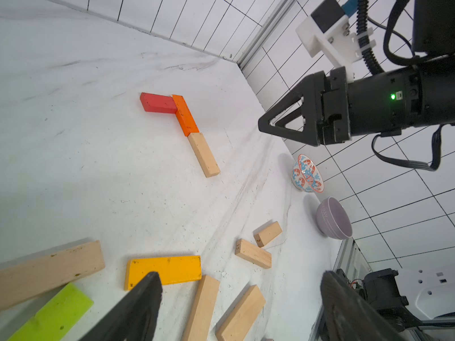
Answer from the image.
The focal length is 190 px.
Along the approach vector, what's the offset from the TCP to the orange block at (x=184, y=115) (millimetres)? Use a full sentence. Projected onto the approach axis, the distance from the fingertips to the orange block at (x=184, y=115) comes to 331 millimetres.
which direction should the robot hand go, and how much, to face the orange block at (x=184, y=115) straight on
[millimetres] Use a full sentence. Lining up the fingers on the orange block at (x=184, y=115) means moving them 104 millimetres to the left and 7 millimetres up.
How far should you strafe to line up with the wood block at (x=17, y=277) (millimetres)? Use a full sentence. Laterally, the wood block at (x=17, y=277) lies away from the gripper tips by 185 millimetres to the left.
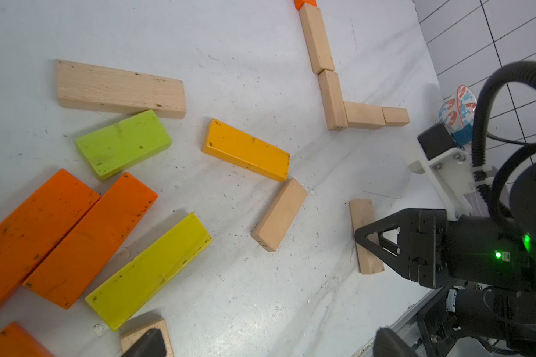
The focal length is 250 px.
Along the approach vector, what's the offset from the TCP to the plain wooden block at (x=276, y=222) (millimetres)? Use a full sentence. Projected onto the approach axis, the distance from the fingertips to the plain wooden block at (x=276, y=222) comes to 149 millimetres.
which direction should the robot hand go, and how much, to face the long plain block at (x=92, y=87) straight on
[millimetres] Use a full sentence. Lining up the fingers on the long plain block at (x=92, y=87) means moving them 126 millimetres to the left and 75 millimetres up.
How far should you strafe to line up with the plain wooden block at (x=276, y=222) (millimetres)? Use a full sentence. Laterally, the plain wooden block at (x=276, y=222) lies away from the gripper tips by 14 millimetres to the right.
